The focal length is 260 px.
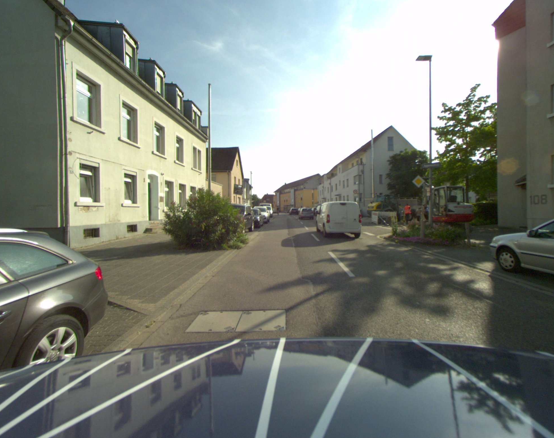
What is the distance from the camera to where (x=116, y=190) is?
11563mm

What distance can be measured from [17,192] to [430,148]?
15.8 m

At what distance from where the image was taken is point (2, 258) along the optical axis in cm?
216

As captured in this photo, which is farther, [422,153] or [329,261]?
[422,153]

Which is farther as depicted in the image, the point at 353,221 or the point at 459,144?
the point at 459,144

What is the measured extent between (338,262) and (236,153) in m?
30.6

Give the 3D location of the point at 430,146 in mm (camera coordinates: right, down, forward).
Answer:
(6948, -3243, 11292)

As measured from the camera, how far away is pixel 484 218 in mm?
19843

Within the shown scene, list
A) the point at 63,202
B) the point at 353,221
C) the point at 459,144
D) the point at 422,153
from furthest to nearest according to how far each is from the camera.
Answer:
the point at 422,153 → the point at 459,144 → the point at 353,221 → the point at 63,202

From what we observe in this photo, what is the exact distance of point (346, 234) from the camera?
37.7 feet

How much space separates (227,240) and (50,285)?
7.39 meters

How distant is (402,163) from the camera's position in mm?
33689

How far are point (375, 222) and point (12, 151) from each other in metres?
22.0

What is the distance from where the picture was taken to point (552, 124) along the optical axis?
9578mm

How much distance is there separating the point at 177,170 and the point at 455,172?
21.0 metres

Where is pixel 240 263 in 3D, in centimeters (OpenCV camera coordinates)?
(-112, 135, 793)

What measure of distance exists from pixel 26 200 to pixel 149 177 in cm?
639

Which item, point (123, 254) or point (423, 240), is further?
point (423, 240)

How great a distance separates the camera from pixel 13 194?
28.2ft

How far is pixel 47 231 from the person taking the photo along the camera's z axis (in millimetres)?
8602

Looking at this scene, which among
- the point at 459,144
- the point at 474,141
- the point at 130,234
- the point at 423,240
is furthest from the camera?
the point at 459,144

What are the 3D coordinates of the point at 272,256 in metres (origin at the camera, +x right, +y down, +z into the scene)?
(-0.13, 1.26, 8.65)

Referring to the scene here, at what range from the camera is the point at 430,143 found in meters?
11.3
